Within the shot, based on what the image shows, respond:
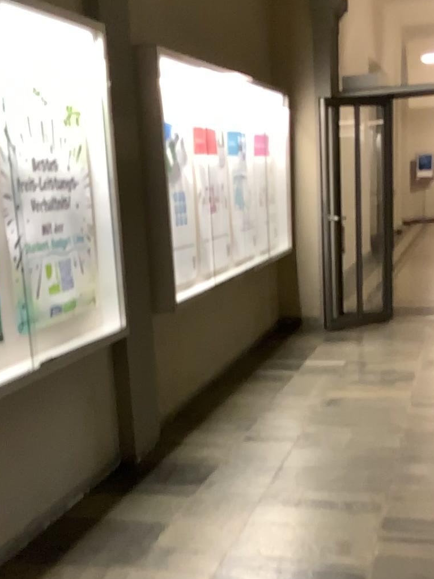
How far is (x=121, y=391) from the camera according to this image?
15.3 feet

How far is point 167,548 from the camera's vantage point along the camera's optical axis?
360 cm

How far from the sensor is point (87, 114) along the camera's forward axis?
4.38m

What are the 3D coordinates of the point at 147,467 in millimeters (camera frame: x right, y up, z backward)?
(-370, -940, -4696)

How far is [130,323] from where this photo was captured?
15.3ft

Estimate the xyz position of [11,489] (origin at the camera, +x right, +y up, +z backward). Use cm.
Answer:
(-86, -83, -368)

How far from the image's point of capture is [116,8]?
186 inches

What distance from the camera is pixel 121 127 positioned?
471 centimetres

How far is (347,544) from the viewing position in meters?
3.53

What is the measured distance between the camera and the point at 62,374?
13.6ft

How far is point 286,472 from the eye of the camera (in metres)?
4.42
